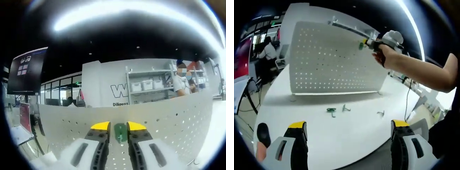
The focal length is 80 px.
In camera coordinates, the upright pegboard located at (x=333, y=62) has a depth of 351 millimetres.
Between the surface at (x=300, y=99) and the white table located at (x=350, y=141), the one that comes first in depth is the white table located at (x=350, y=141).
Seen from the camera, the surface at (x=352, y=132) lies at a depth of 263 millimetres.
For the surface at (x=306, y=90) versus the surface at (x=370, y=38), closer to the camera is the surface at (x=306, y=90).
